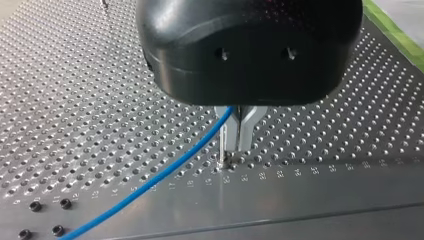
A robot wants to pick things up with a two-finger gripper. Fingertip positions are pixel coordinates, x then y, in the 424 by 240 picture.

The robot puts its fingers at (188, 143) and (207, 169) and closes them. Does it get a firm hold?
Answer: No

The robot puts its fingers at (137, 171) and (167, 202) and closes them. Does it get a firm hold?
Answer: Yes

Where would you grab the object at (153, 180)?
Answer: [[146, 175], [159, 196]]

